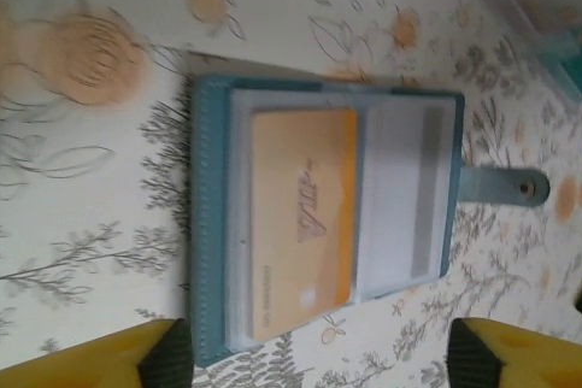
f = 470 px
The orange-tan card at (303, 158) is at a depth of 17.9 cm.
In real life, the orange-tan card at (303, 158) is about 8.6 cm long.
